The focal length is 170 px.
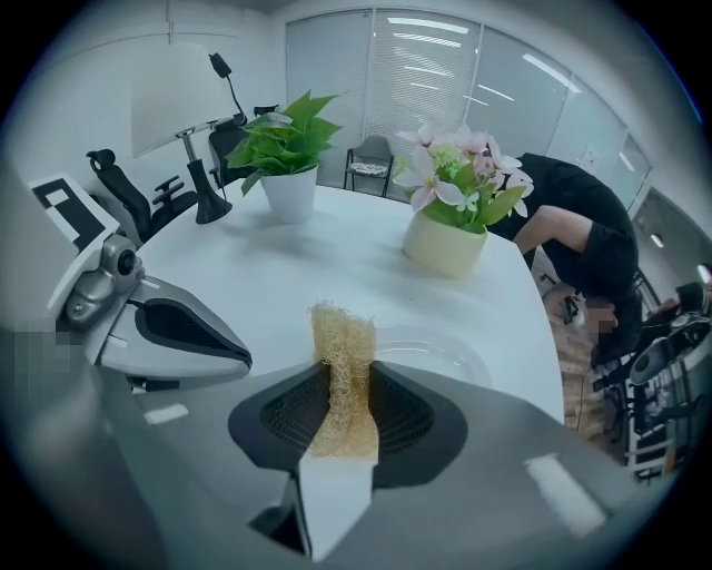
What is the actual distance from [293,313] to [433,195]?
202mm

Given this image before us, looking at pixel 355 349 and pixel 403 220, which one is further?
pixel 403 220

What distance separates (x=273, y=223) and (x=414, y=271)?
273 millimetres

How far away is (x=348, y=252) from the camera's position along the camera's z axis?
0.260 m

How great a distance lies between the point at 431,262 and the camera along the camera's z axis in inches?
9.38

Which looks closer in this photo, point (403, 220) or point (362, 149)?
point (403, 220)

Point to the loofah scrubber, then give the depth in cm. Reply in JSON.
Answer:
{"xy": [340, 354], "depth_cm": 9.6}

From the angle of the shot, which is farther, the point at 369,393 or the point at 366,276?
the point at 366,276

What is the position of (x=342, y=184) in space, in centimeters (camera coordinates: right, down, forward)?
(-16.5, -124.7, 202.2)

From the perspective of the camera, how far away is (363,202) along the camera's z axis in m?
0.374

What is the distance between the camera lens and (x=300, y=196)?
263mm

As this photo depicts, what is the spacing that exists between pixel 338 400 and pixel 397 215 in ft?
1.145

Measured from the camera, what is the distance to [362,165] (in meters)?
1.625

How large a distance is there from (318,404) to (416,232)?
232 millimetres

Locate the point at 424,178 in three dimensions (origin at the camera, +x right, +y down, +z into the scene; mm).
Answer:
(74, -107, 155)

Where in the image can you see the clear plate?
(439, 357)

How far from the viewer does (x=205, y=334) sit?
10.5 cm

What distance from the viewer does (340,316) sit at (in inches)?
4.08

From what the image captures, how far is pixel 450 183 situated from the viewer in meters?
0.152
